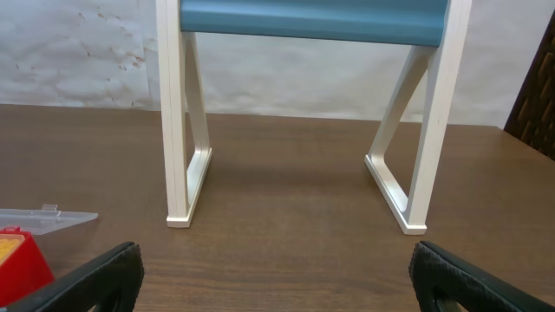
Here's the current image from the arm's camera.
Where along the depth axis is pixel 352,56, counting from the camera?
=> 57.0 cm.
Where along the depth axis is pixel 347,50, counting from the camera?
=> 56.4 cm.
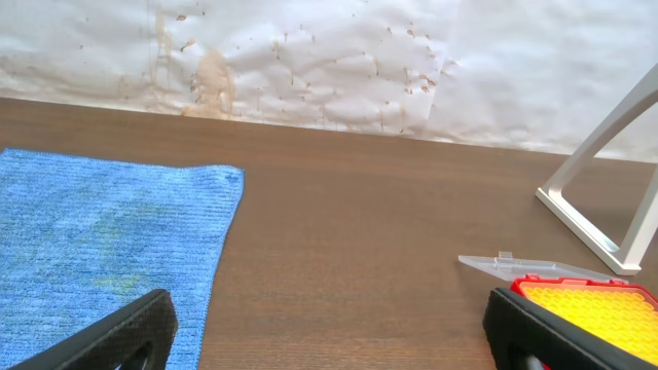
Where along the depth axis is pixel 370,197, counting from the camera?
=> 44.8 cm.
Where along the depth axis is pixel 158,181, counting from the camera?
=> 40.8 cm.
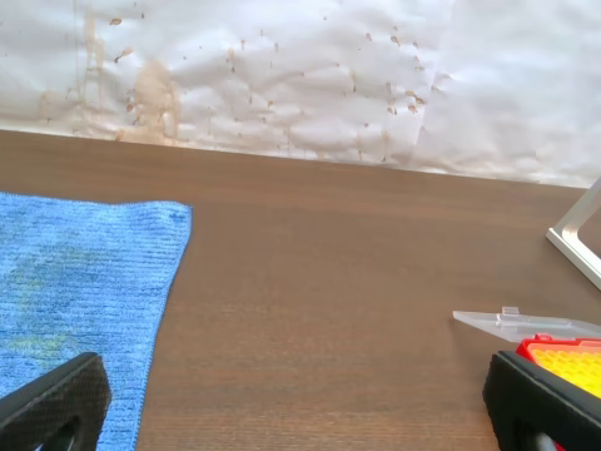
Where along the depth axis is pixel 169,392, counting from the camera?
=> 26.4 cm.
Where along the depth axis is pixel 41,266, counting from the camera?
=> 33.7 cm.
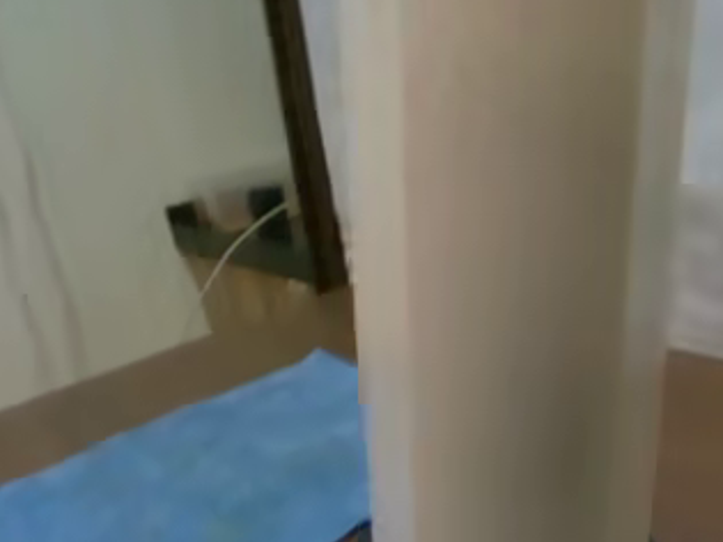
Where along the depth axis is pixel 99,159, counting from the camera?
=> 162.6 cm.
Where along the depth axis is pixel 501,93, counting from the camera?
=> 5.0 cm.
